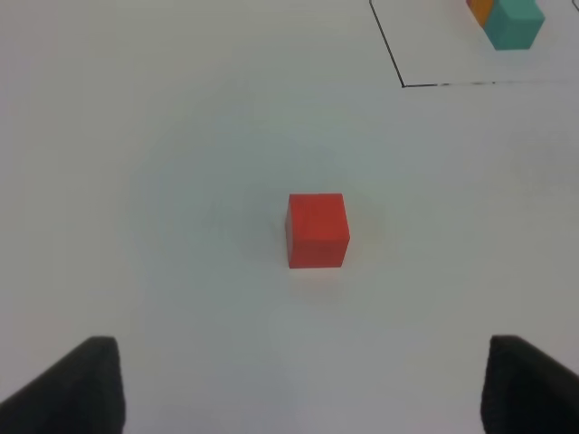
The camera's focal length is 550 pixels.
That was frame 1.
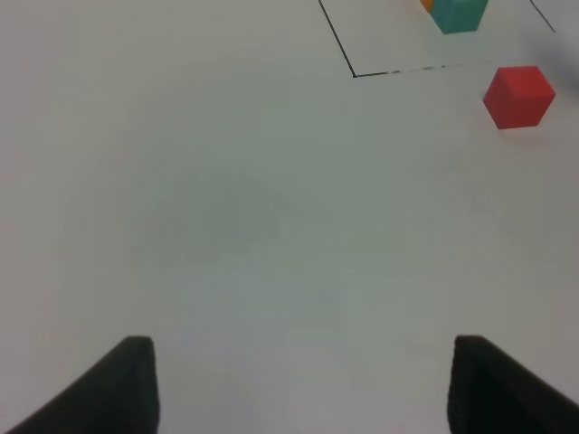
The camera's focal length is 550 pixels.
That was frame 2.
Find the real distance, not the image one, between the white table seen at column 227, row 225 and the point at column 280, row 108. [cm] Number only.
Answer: 13.9
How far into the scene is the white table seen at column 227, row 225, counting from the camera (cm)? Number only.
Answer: 41.7
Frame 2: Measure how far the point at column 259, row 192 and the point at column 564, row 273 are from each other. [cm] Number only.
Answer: 23.8
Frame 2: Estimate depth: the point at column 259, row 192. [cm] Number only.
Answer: 43.8
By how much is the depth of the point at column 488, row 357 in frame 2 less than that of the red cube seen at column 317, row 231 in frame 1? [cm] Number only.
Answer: 26.5
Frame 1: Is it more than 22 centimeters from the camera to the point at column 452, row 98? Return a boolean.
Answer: true
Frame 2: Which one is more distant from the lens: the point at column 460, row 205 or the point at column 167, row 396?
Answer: point at column 460, row 205
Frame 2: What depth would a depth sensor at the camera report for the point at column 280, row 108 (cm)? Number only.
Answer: 49.9
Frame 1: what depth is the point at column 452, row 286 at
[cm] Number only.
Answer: 40.0
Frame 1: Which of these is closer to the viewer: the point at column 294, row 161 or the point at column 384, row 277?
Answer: point at column 384, row 277
